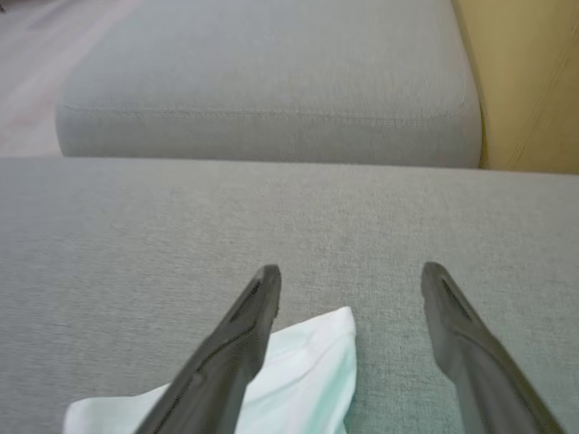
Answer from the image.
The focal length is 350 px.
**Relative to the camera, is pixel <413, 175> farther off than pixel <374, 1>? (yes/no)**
no

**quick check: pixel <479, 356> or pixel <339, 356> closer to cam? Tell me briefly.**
Pixel <479, 356>, it seems.

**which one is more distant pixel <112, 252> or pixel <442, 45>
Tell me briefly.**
Farther: pixel <442, 45>

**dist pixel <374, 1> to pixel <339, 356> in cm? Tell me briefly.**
Around 57.4 centimetres.

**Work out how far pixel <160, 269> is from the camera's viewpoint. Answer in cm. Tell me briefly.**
About 24.8 centimetres.

